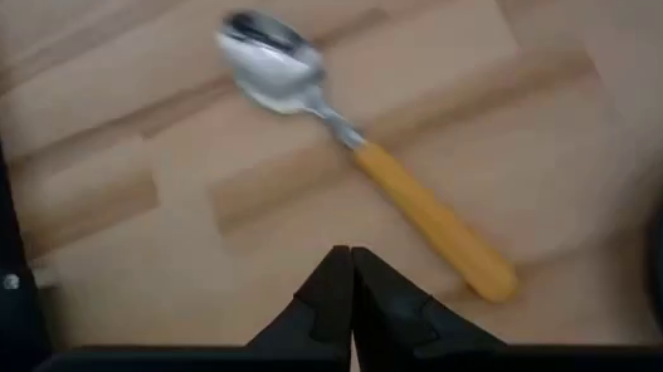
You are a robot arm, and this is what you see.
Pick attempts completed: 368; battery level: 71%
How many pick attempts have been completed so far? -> So far, 368 pick attempts have been completed.
Say which is more distant from the camera: pixel 327,288 or pixel 523,195. -> pixel 523,195
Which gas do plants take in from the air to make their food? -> Carbon dioxide
Length of the straight line joining the spoon seen at 350,143 and pixel 210,166? -> 7.9 cm
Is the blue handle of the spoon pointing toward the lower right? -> The handle does point toward the lower right, but it is yellow-orange, not blue.
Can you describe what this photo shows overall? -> A spoon lies diagonally on a light brown surface with a wood-plank pattern. Dark gripper parts show along the bottom edge, and the picture is somewhat blurry.
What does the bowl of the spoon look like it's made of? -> Shiny metal
